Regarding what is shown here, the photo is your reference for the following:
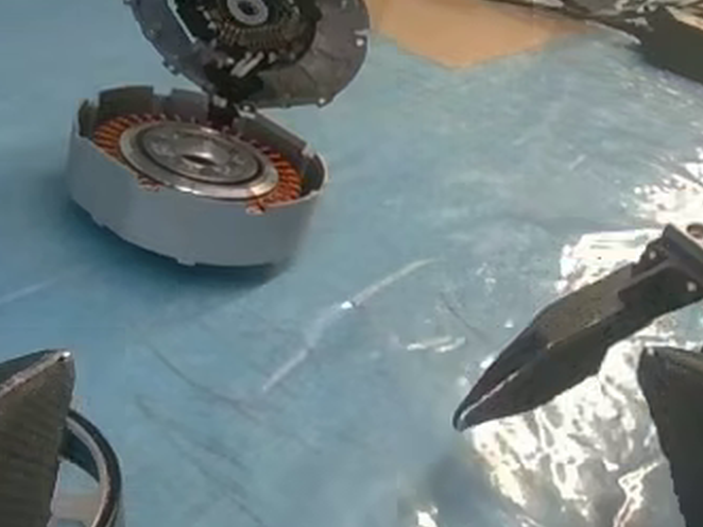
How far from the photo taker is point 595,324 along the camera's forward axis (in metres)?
0.22

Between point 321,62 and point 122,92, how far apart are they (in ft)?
0.25

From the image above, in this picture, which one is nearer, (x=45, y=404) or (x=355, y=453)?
(x=45, y=404)

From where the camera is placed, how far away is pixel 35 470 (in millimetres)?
87

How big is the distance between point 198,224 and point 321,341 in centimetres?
5.6

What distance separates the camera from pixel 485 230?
398 mm

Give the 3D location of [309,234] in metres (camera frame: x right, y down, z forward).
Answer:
(-0.017, -0.011, 0.341)

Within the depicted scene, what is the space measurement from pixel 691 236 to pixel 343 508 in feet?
0.37

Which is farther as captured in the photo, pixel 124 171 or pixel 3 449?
pixel 124 171

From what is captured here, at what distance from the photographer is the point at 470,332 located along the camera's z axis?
0.31 m

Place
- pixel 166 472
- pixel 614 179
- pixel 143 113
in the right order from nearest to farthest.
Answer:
1. pixel 166 472
2. pixel 143 113
3. pixel 614 179

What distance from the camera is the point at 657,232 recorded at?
466 mm

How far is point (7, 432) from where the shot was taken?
8.0 cm

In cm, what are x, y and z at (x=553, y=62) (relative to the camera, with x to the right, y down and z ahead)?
(17.5, -17.5, 75.7)

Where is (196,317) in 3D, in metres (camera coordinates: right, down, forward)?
(-0.050, 0.018, 0.265)

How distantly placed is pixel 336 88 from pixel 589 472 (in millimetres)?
159

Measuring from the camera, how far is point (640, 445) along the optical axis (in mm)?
286

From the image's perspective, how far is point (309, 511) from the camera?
21.1 cm

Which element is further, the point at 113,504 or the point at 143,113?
the point at 143,113

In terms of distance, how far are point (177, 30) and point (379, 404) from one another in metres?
0.16

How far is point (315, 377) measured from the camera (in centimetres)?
25.9

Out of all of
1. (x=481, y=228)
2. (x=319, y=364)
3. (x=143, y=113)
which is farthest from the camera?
(x=481, y=228)

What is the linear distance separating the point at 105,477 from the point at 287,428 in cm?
8.7
